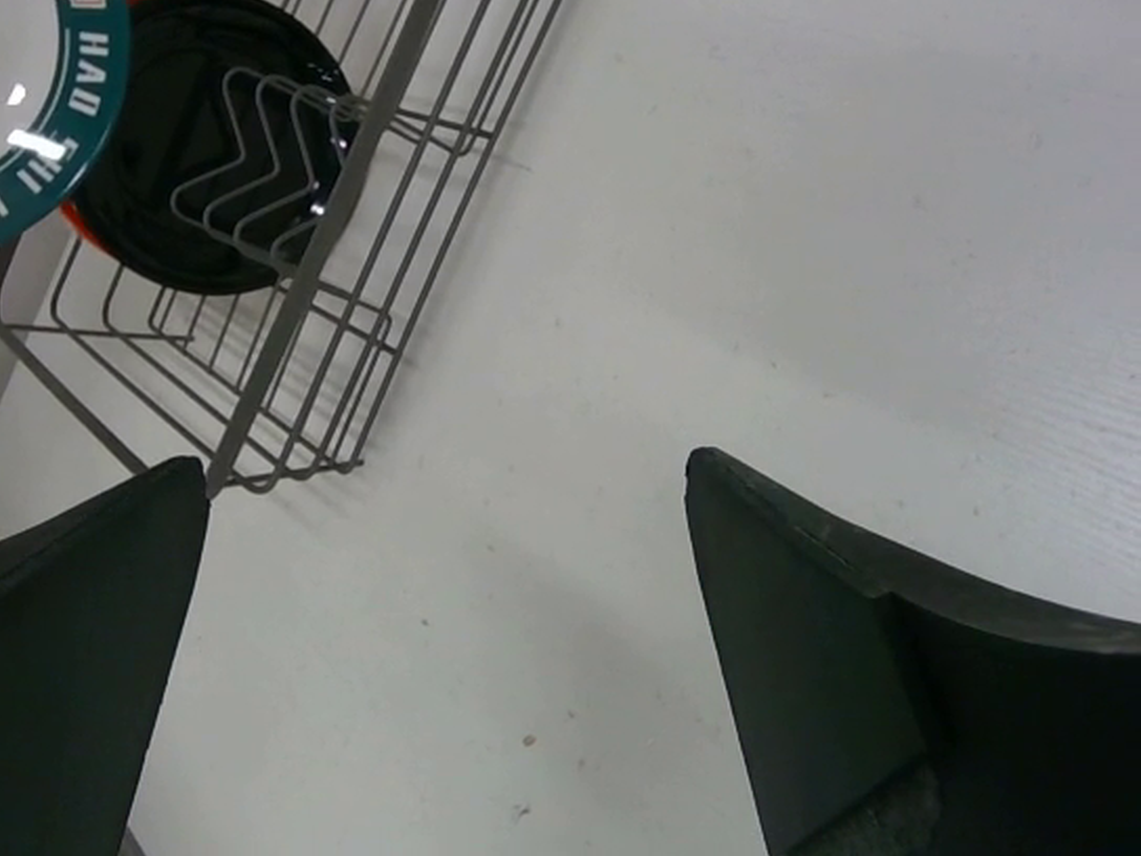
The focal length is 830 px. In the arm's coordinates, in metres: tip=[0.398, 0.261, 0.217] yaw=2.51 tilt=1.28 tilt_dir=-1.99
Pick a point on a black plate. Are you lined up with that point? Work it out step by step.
Black plate: at (173, 135)
Spot straight below the gripper: (765, 557)
Offset right in the image ≈ -0.228 m
Offset up in the image ≈ 0.208 m
Image right, in the arm's axes = (cos(yaw), sin(yaw)) = (cos(2.51), sin(2.51)) = (-0.807, 0.590)
Image up, in the arm's axes = (-sin(yaw), cos(yaw)) = (-0.590, -0.807)
Move = offset right * image right + offset up * image up = -0.228 * (-0.807, 0.590) + 0.208 * (-0.590, -0.807) = (0.061, -0.302) m
Target = tip + move = (0.398, 0.261) + (0.061, -0.302) = (0.459, -0.041) m
Length of the move = sqrt(0.061^2 + (-0.302)^2) = 0.308 m
Lined up (within 0.02 m)? 0.308 >= 0.02, so no
